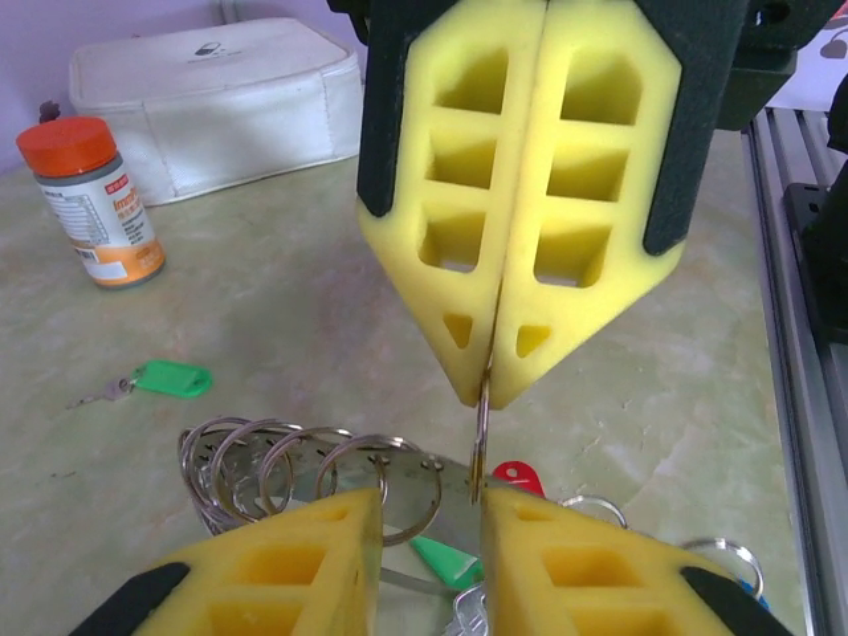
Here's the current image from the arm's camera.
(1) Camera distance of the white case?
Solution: Roughly 450 mm.
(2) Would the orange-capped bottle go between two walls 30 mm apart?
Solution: no
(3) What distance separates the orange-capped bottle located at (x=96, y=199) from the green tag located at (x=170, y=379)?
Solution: 132 mm
